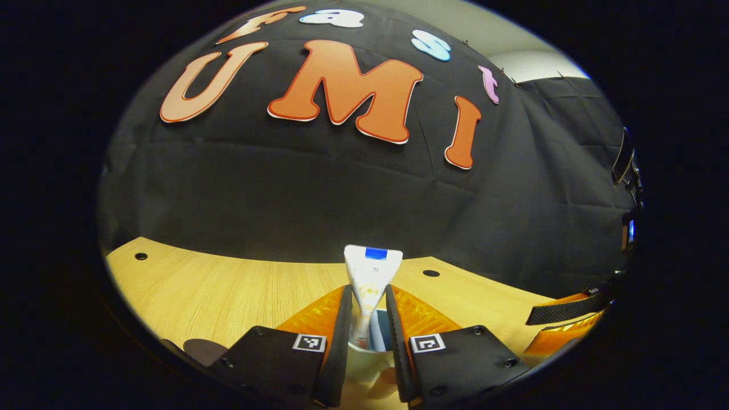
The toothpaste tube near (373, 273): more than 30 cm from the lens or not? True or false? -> False
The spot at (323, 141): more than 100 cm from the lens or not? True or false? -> False
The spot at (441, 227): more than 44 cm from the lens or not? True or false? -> True
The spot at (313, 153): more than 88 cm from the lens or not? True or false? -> False
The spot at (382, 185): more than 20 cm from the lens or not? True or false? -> True
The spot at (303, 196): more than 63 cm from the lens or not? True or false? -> False
